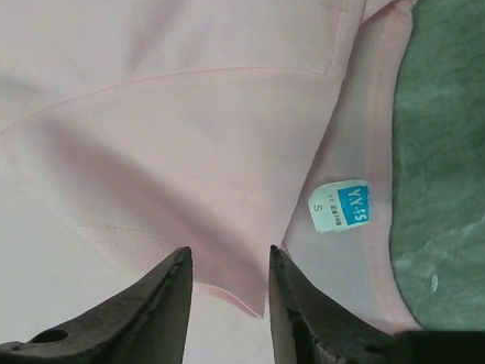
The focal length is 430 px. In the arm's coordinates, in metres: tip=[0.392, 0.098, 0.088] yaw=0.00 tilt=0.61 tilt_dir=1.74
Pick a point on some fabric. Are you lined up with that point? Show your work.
Fabric: pixel (158, 103)
Going straight down, the gripper lands at: (251, 202)
Gap right in the picture ≈ -0.045 m
Gap up in the picture ≈ 0.048 m
Picture right, in the arm's axes = (cos(yaw), sin(yaw)) = (cos(0.00), sin(0.00)) = (1.000, 0.000)
Picture up, in the arm's axes = (-sin(yaw), cos(yaw)) = (0.000, 1.000)
Move = gap right × picture right + gap up × picture up = -0.045 × (1.000, 0.000) + 0.048 × (0.000, 1.000) = (-0.045, 0.048) m
Target = tip + move = (0.392, 0.098) + (-0.045, 0.048) = (0.347, 0.146) m
Length of the move = √((-0.045)² + 0.048²) = 0.066 m
Lined up (within 0.02 m)? 0.066 ≥ 0.02, so no
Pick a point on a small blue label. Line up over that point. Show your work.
Small blue label: pixel (353, 197)
Going straight down, the gripper lands at: (251, 202)
Gap right in the picture ≈ 0.050 m
Gap up in the picture ≈ 0.003 m
Picture right, in the arm's axes = (cos(yaw), sin(yaw)) = (cos(0.00), sin(0.00)) = (1.000, 0.000)
Picture up, in the arm's axes = (-sin(yaw), cos(yaw)) = (0.000, 1.000)
Move = gap right × picture right + gap up × picture up = 0.050 × (1.000, 0.000) + 0.003 × (0.000, 1.000) = (0.050, 0.003) m
Target = tip + move = (0.392, 0.098) + (0.050, 0.003) = (0.442, 0.101) m
Length of the move = √(0.050² + 0.003²) = 0.050 m
Lined up to begin with (within 0.02 m)? 0.050 ≥ 0.02, so no
